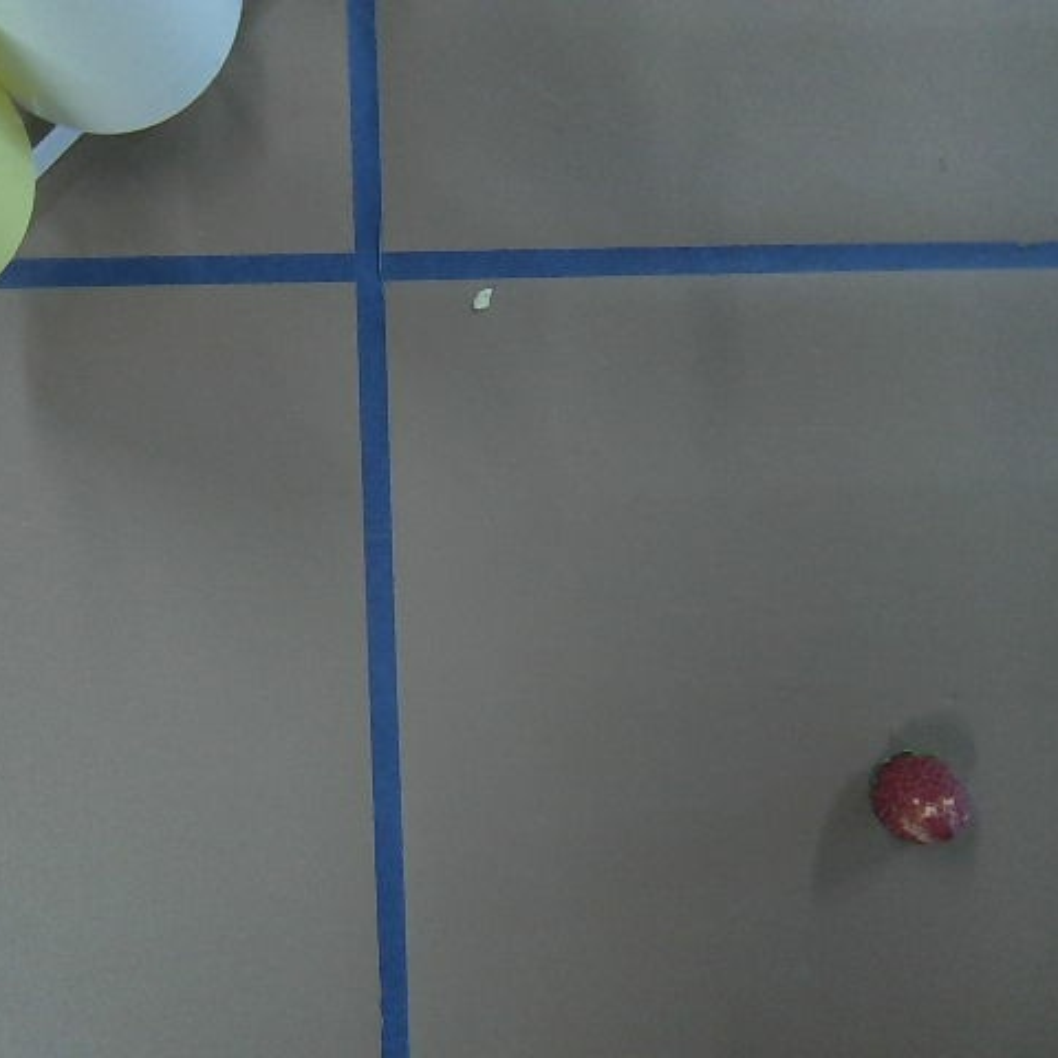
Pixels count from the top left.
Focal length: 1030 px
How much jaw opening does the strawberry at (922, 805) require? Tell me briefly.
Approximately 2.9 cm.
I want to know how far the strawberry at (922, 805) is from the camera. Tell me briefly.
It's 34.3 cm away.
